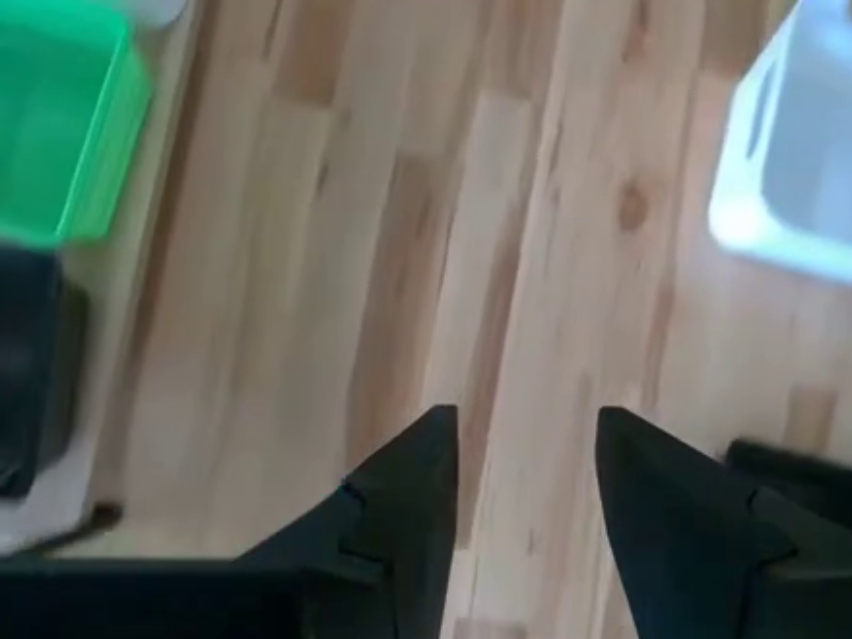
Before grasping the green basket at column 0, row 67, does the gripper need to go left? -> Yes.
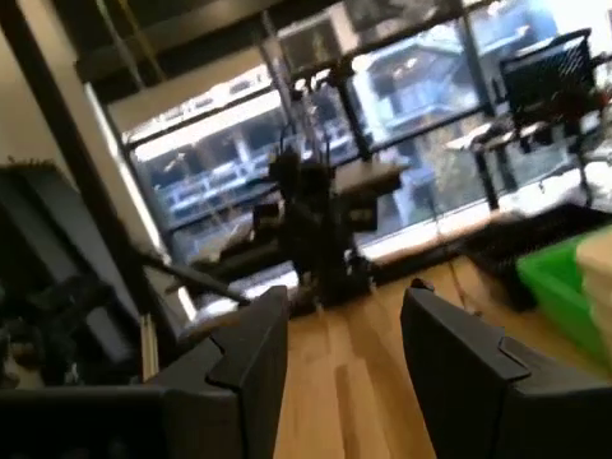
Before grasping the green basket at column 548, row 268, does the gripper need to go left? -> No.
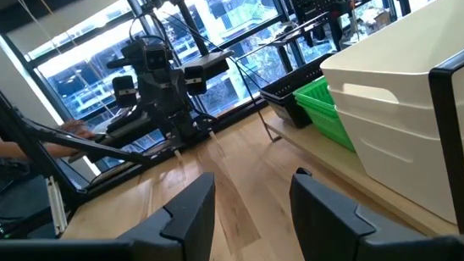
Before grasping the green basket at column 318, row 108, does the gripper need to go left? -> No.
